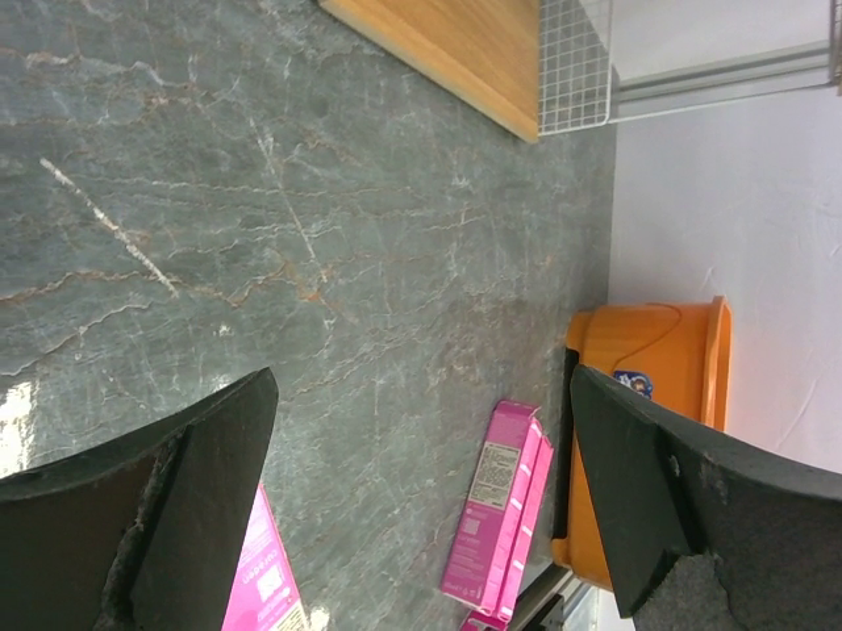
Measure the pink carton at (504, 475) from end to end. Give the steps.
True size ≈ 17.2 cm
Edges: (466, 603), (526, 405)
Size in pixels = sqrt((526 - 466)^2 + (603 - 405)^2) = 207 px
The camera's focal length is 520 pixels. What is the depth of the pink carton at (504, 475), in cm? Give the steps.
Distance = focal length * true size / size in pixels = 520 * 17.2 / 207 = 43.2 cm
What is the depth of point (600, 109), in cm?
46.7
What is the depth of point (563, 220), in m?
0.618
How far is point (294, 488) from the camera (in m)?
0.278
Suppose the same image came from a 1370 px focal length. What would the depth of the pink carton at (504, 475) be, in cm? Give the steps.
Distance = focal length * true size / size in pixels = 1370 * 17.2 / 207 = 113.8 cm
